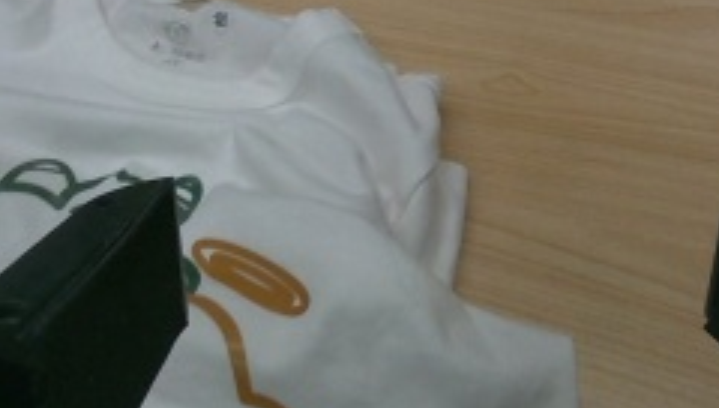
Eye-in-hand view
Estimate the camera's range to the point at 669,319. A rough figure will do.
Estimated at 19 centimetres.

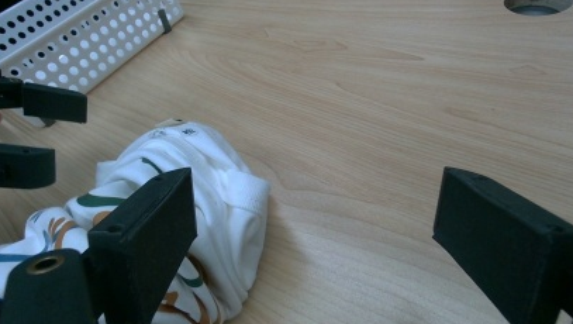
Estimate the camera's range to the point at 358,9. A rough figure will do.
Estimated at 33 centimetres.

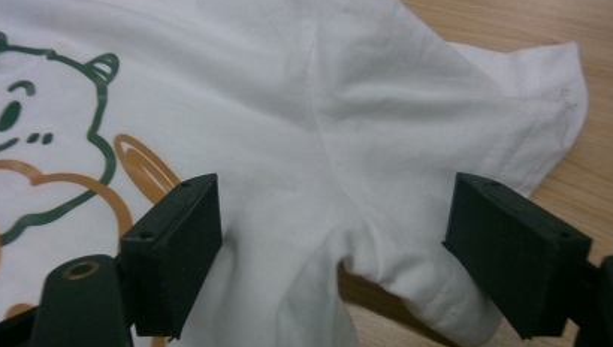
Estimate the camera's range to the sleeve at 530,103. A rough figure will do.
Estimated at 10 centimetres.

